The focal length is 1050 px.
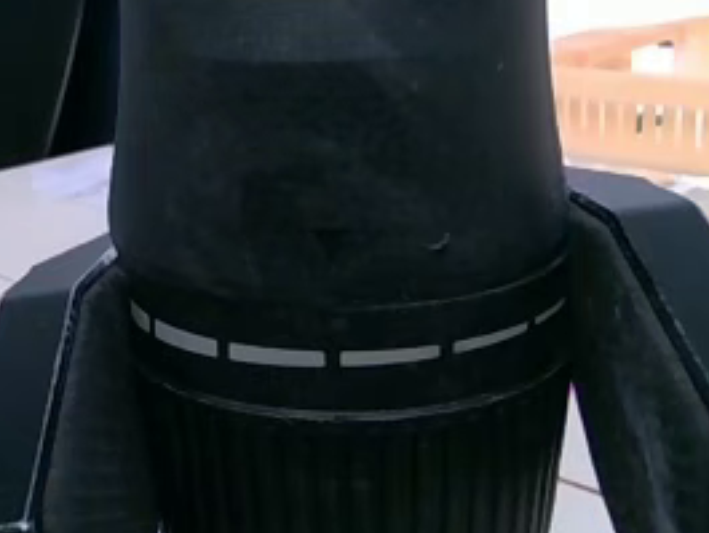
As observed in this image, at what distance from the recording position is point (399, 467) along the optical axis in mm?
81

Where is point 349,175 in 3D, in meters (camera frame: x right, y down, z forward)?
(0.000, -0.006, 0.072)

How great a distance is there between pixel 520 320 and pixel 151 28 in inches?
1.38

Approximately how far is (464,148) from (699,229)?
19 mm

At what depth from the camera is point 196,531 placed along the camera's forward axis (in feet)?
0.289

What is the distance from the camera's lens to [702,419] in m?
0.065

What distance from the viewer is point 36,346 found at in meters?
0.074

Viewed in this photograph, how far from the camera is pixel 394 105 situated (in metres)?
0.072

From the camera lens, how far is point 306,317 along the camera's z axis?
2.96 inches

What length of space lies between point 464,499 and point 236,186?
31 millimetres

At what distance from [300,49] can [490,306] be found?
0.92 inches

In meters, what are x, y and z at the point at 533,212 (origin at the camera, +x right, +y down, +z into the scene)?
(0.013, -0.004, 0.079)

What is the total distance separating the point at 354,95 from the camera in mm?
71

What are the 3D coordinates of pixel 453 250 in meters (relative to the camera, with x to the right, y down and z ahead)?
(0.007, -0.001, 0.075)

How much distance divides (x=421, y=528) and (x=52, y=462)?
32mm

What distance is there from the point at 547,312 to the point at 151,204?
0.031m

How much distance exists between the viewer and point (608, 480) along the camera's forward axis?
8.4 cm

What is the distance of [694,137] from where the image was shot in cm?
50.4
